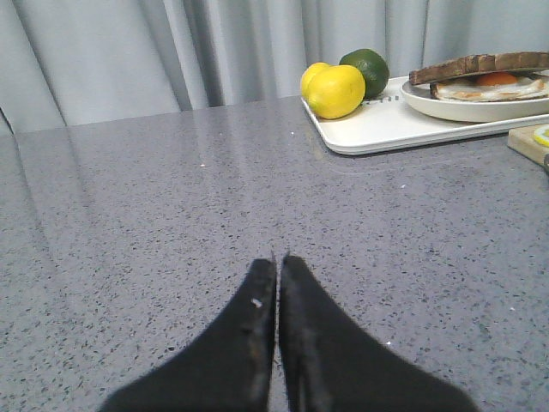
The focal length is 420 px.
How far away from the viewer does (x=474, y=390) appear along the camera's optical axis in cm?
17.2

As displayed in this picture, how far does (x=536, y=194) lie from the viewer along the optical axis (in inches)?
11.97

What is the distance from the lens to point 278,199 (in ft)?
1.150

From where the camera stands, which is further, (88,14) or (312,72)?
(88,14)

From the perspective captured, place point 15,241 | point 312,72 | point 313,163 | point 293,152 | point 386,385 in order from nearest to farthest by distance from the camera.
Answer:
point 386,385 → point 15,241 → point 313,163 → point 293,152 → point 312,72

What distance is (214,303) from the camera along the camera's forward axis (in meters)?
0.241

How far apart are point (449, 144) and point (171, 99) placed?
1.470 feet

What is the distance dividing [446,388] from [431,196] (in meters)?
0.278

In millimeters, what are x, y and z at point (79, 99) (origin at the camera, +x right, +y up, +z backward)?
(-311, 140, -674)

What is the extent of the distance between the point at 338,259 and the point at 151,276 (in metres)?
0.122

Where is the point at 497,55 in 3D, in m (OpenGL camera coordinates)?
(0.237, 0.140, -0.453)

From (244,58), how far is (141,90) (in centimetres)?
17.2

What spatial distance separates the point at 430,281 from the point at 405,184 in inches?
5.01

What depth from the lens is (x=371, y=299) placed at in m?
0.227

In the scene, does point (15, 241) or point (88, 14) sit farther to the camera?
point (88, 14)

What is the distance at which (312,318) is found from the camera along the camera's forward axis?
8.1 cm

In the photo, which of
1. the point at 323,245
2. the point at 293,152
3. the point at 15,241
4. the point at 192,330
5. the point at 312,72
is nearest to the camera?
the point at 192,330

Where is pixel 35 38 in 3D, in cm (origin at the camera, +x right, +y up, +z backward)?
(-35.6, 22.1, -63.1)

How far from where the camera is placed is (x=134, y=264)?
0.291m

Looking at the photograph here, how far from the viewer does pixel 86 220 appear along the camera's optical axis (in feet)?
1.211

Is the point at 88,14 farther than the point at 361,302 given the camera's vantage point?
Yes

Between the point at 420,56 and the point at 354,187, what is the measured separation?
17.10 inches

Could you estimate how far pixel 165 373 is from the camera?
63mm
